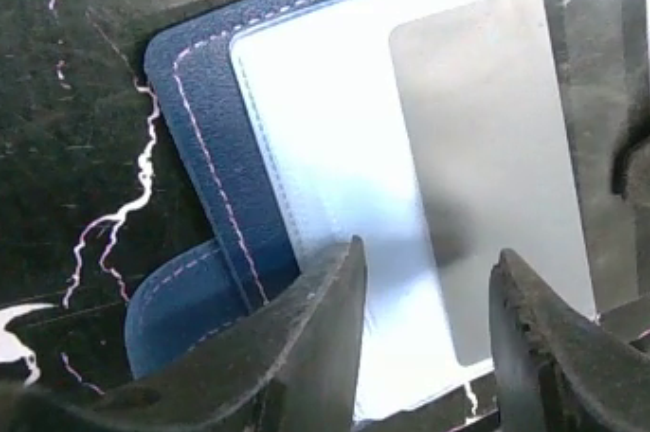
- sideways move to the grey credit card seen at x=484, y=156: right: 1.3 cm
- the grey credit card seen at x=484, y=156 depth (from camera): 15.6 cm
